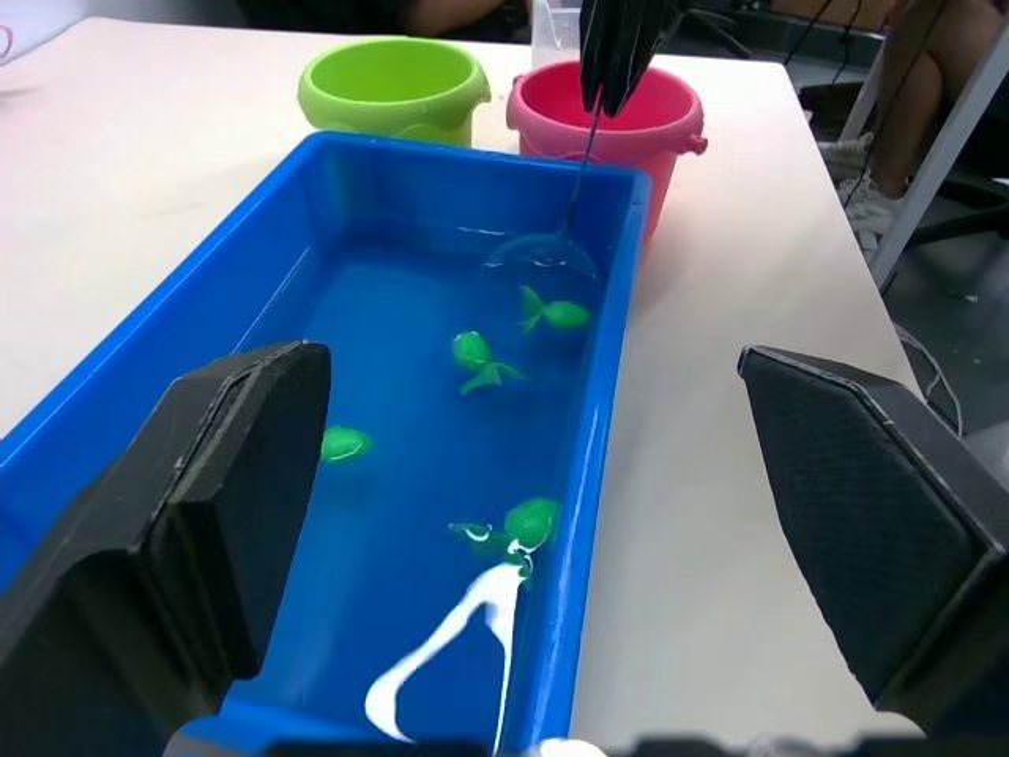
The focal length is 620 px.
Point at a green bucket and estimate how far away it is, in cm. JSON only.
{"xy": [391, 89], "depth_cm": 41.2}
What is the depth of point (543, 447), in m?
0.26
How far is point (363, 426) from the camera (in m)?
0.27
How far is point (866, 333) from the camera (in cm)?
34.4
